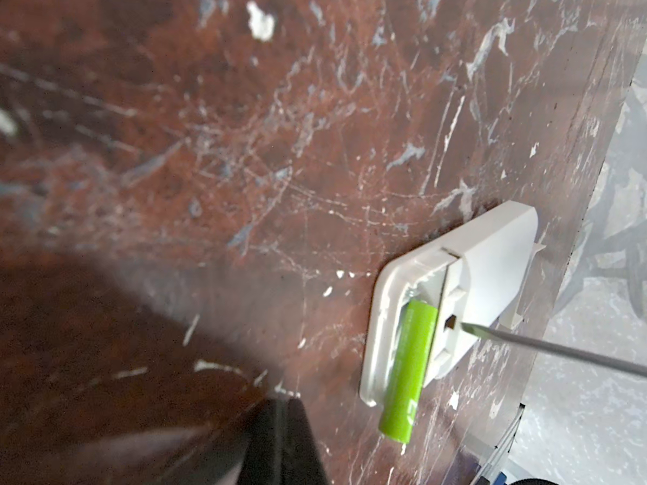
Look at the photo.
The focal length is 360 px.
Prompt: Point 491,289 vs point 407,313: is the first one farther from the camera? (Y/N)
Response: Y

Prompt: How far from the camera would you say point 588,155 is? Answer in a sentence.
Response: The camera is 41.6 cm from point 588,155.

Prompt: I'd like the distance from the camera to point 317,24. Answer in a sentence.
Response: It's 7.0 cm away.

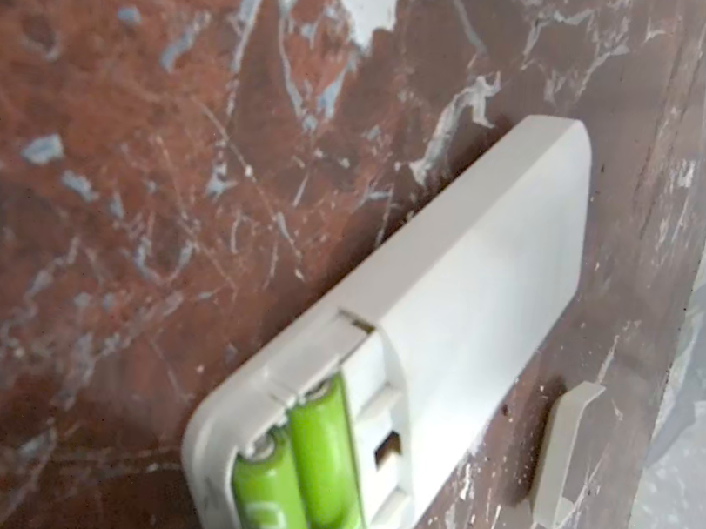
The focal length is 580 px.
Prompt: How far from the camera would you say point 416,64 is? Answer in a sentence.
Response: The camera is 12.0 cm from point 416,64.

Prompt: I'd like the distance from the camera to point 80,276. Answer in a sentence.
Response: It's 6.7 cm away.

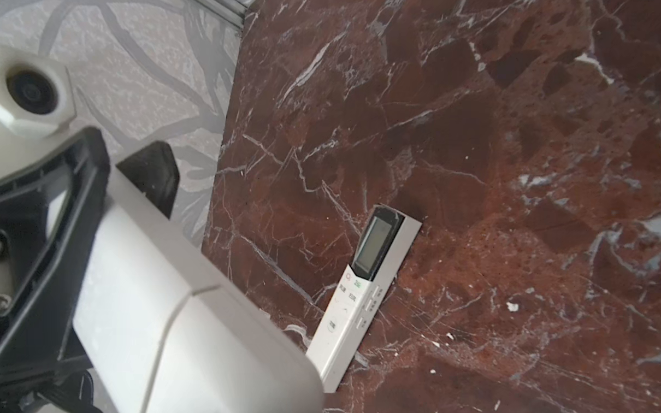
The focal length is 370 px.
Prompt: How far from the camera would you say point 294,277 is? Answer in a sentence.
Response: The camera is 39.0 cm from point 294,277.

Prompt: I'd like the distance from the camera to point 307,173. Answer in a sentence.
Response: It's 41.9 cm away.

